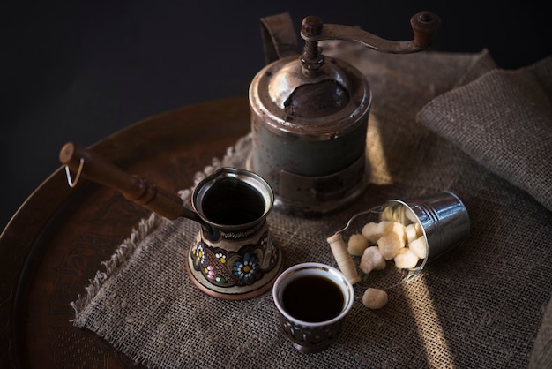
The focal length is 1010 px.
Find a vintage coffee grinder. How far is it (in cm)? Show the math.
Location: (316, 113)
Edge pixels: (287, 212), (340, 26)
Size in pixels = √((340 − 287)² + (212 − 26)²) = 193 px
True size ≈ 16.5 cm
Depth = focal length × true size ÷ size in pixels = 1010 × 16.5 ÷ 193 = 86.3 cm
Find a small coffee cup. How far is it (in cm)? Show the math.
Location: (312, 304)
Edge pixels: (310, 352), (314, 262)
Size in pixels = √((314 − 310)² + (352 − 262)²) = 90 px
True size ≈ 7.1 cm
Depth = focal length × true size ÷ size in pixels = 1010 × 7.1 ÷ 90 = 79.7 cm
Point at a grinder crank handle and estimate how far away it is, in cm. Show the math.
Location: (371, 40)
Edge pixels: (301, 33), (435, 34)
Size in pixels = √((435 − 301)² + (34 − 33)²) = 134 px
True size ≈ 11.0 cm
Depth = focal length × true size ÷ size in pixels = 1010 × 11.0 ÷ 134 = 82.9 cm
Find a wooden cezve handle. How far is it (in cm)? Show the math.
Location: (123, 181)
Edge pixels: (61, 149), (195, 216)
Size in pixels = √((195 − 61)² + (216 − 149)²) = 150 px
True size ≈ 11.0 cm
Depth = focal length × true size ÷ size in pixels = 1010 × 11.0 ÷ 150 = 74.1 cm
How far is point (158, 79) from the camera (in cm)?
117.2
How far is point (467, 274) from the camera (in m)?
0.86
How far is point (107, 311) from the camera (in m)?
0.83
